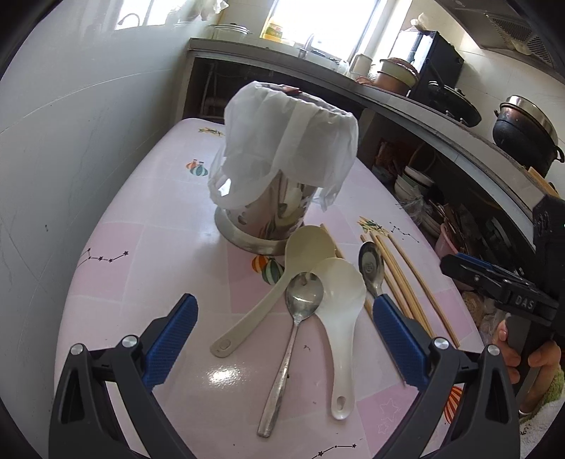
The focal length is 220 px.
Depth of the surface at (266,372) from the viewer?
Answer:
Approximately 151mm.
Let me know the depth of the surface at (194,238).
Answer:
Approximately 226mm.
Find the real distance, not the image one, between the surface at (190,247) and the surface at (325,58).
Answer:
Approximately 1766mm.
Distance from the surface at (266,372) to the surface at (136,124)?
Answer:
Approximately 848mm.
